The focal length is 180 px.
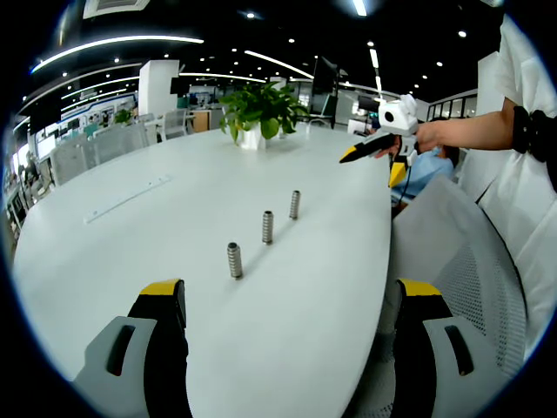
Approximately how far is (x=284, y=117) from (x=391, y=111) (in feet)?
1.68

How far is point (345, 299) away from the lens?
21.2 centimetres

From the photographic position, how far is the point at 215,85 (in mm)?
5179

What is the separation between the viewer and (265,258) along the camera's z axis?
265 mm

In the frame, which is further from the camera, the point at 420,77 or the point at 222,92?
the point at 222,92

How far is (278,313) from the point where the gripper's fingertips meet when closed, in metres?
0.10

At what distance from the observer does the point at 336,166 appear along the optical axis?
0.67 metres

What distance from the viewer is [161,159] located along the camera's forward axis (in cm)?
60.6

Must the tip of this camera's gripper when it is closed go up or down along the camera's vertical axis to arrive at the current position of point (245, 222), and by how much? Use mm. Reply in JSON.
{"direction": "up", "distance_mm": 26}

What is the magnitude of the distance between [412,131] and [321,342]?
383 mm

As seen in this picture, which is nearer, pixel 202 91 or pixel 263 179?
pixel 263 179

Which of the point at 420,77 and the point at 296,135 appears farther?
the point at 420,77

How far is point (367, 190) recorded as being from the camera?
0.52 meters

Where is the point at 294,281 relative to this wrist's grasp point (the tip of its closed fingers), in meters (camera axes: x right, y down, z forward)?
(0.008, 0.045, 0.118)

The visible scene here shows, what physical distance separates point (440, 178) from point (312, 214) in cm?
28.5

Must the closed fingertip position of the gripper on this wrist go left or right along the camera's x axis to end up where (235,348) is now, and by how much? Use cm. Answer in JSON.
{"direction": "left", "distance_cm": 5.7}

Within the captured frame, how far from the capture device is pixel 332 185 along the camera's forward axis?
511 mm

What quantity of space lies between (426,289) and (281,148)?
2.642ft

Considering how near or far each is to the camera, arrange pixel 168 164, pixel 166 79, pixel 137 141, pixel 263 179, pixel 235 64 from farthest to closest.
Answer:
pixel 235 64 → pixel 166 79 → pixel 137 141 → pixel 168 164 → pixel 263 179

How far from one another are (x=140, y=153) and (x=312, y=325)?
3.262 ft

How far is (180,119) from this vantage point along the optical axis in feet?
8.31

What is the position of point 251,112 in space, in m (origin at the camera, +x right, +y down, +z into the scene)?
(-0.134, -0.350, 0.633)

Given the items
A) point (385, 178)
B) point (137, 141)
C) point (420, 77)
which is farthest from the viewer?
point (420, 77)

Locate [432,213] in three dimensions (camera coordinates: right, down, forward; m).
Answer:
(0.269, 0.017, 0.259)

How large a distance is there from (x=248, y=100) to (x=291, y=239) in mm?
582

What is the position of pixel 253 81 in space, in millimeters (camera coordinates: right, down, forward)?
(-1160, -4391, 5448)

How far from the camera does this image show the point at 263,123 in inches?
25.59
